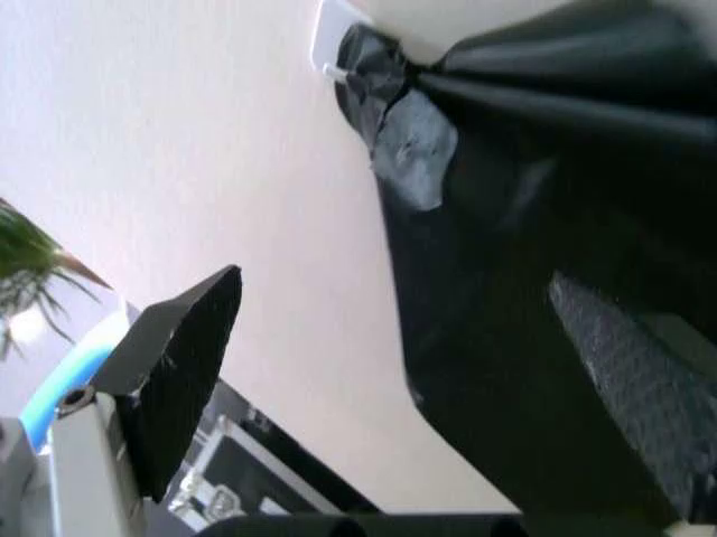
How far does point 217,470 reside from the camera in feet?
3.727

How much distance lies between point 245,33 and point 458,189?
9.37 inches

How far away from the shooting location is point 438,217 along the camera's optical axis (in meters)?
0.280

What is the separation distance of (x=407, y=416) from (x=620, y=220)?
38.3 centimetres

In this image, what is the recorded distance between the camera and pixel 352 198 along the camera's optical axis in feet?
1.293

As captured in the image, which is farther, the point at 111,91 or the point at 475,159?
the point at 111,91

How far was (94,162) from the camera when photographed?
0.562 metres

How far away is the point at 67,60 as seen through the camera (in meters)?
0.476

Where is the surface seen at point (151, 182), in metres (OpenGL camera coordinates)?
(-0.294, 0.094, -0.531)

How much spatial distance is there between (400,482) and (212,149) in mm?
525

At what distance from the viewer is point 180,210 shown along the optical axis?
1.755 feet

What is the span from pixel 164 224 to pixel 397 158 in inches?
17.32

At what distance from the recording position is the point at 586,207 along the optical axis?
0.230 m

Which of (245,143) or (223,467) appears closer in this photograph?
(245,143)

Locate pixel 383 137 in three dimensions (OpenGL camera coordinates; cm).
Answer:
(2.3, 7.5, -27.7)

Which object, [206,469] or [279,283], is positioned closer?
[279,283]

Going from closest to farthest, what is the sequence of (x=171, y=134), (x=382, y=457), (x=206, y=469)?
(x=171, y=134)
(x=382, y=457)
(x=206, y=469)

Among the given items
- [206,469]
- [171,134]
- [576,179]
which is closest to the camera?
[576,179]

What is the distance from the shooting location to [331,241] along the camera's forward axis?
1.446 feet

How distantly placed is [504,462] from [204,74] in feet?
1.421

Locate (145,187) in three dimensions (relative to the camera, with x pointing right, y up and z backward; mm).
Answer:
(-311, 91, -543)

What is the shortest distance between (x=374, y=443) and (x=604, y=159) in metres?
0.516

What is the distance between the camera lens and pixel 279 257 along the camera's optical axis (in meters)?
0.495
